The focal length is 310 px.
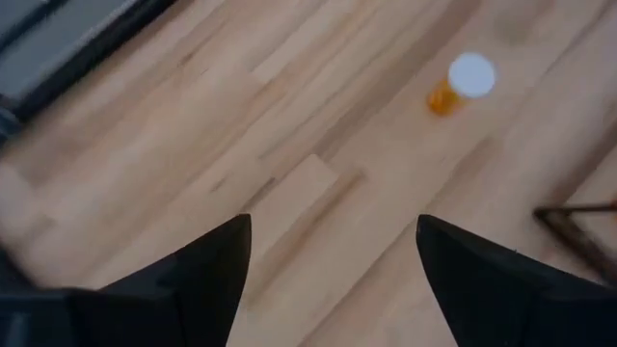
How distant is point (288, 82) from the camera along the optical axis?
372 mm

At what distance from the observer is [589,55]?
1.271 feet

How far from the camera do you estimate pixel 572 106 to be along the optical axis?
0.38 meters

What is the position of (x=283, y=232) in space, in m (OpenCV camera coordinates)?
(-0.029, 0.062, 0.347)

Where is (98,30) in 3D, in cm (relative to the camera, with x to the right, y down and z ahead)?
(-24.5, -16.9, 35.7)

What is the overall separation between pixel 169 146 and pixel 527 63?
44.6 centimetres

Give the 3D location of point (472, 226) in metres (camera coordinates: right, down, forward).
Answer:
(0.184, 0.056, 0.353)

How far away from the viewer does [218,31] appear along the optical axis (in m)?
0.38

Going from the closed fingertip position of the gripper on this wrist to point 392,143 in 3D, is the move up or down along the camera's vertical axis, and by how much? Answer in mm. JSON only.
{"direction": "up", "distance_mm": 58}

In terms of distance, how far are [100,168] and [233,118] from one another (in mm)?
160

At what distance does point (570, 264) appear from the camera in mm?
348

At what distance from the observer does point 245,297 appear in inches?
13.23

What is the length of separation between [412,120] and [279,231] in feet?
0.66

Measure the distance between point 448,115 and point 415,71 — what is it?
6.7 centimetres

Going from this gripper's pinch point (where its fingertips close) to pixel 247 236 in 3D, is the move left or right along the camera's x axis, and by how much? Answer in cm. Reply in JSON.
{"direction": "left", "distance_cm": 3.1}

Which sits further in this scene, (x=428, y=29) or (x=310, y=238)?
(x=428, y=29)

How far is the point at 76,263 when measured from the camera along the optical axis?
33.5 cm

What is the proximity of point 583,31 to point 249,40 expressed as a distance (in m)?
0.42

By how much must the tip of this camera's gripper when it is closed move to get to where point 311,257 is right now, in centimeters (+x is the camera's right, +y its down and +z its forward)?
(-0.9, 7.1, 23.4)

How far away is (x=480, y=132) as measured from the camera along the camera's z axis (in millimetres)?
369

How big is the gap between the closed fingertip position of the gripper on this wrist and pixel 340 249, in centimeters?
24.5

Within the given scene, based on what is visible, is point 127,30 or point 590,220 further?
point 127,30

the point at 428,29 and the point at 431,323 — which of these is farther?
the point at 428,29

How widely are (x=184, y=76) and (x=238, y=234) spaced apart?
1.106ft

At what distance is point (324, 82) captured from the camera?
1.224 ft
